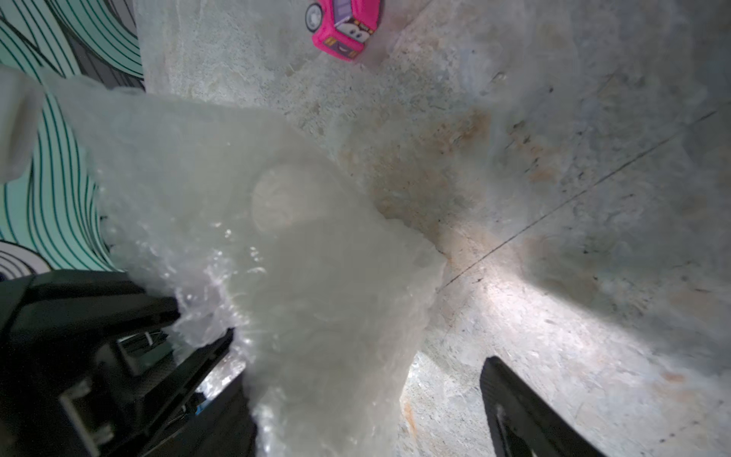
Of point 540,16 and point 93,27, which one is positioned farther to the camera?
point 93,27

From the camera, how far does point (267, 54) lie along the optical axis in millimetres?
184

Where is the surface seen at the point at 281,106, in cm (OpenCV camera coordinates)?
(-6.5, -8.1, 18.5)

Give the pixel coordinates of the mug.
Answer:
(277, 202)

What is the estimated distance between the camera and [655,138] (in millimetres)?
82

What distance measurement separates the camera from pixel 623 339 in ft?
0.325

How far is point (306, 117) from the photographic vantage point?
17.0 centimetres

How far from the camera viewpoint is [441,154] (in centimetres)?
12.4

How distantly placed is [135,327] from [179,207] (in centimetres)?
5.3

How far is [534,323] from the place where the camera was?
117mm

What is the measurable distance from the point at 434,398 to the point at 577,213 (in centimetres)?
13.1

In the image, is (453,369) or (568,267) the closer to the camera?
(568,267)

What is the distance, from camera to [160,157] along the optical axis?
81mm

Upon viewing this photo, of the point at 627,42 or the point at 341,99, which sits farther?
the point at 341,99

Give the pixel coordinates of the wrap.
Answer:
(316, 296)

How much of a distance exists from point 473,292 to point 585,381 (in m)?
0.054

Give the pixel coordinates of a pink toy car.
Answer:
(343, 27)

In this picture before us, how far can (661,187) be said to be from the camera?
0.275ft

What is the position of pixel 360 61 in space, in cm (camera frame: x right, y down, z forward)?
(-0.5, -8.3, 13.7)

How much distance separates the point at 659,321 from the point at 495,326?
0.057 meters
